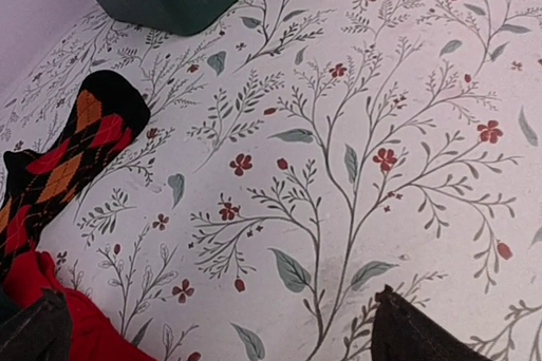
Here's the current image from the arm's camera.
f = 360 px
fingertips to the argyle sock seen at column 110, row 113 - 0.26 metres
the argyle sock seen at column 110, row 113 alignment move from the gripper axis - 0.10 metres left / 0.03 metres down
